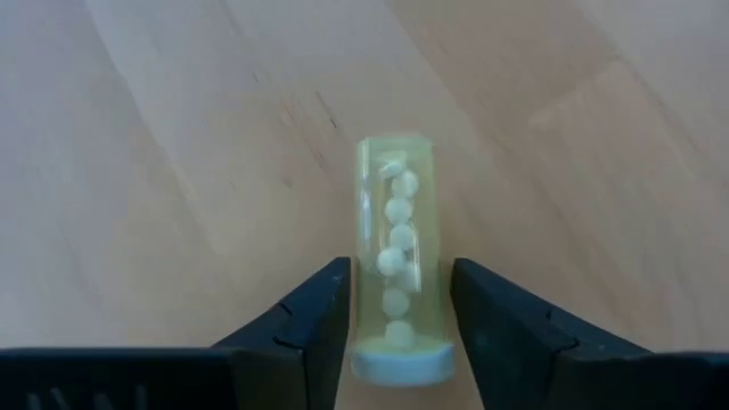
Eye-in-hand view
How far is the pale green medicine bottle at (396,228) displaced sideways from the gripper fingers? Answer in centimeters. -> left: 0.2
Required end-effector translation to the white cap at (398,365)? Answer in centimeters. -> left: 0.3, down: 1.1 and back: 2.5
